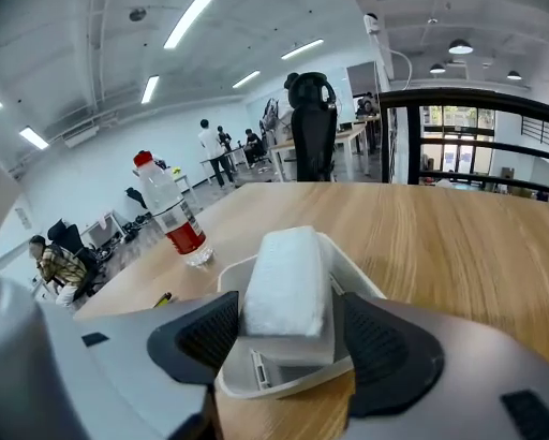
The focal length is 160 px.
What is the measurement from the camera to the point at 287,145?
1693 millimetres

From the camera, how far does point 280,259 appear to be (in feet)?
0.366

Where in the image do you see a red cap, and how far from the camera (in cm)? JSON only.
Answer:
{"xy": [143, 159], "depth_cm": 21.4}

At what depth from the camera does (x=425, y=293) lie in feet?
0.426

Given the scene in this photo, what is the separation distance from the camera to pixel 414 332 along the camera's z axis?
40 mm

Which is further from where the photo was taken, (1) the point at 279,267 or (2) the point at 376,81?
(2) the point at 376,81

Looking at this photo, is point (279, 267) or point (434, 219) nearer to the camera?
point (279, 267)

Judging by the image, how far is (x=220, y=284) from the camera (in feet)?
0.511

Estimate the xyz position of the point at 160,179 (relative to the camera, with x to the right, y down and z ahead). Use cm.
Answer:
(-18.6, -6.4, 23.3)

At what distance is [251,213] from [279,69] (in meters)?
5.756

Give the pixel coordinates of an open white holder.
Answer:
(266, 372)

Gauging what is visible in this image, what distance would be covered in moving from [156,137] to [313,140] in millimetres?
5251

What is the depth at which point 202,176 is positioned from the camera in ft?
16.326

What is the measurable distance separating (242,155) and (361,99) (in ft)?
12.163

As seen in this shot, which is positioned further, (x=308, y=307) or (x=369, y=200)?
(x=369, y=200)

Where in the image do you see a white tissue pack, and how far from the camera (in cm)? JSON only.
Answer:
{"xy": [285, 279], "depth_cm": 10.0}

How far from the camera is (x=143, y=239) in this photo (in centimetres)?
282.2

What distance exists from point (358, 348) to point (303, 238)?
0.078 meters

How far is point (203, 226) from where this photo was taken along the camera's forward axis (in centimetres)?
44.7

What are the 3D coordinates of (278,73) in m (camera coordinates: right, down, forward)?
(0.032, -4.527, 3.999)
